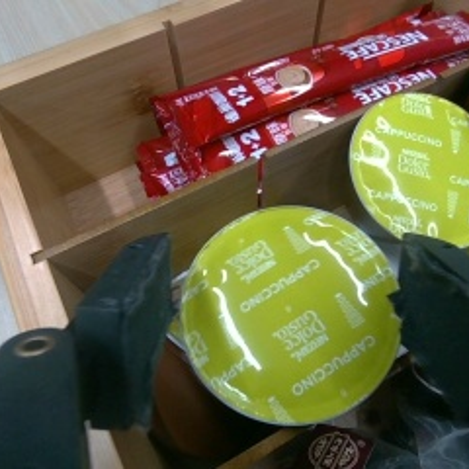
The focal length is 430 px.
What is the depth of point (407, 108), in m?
0.14
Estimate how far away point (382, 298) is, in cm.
8.7
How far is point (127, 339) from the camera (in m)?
0.07
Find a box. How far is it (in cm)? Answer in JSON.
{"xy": [53, 116], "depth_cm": 16.3}
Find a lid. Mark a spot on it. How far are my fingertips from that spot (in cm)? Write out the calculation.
Where the fingertips would meet: pixel (281, 259), depth ≈ 11.2 cm
Lid: pixel (292, 323), depth ≈ 9.8 cm
Ahead = object depth - fingertip depth = 9.8 - 11.2 = -1.4 cm
Right of the fingertips ≈ 0.2 cm
Down from the fingertips ≈ 1.4 cm
Total distance = sqrt(ahead^2 + right^2 + down^2) = sqrt((-1.4)^2 + 0.2^2 + 1.4^2) = 2.0 cm
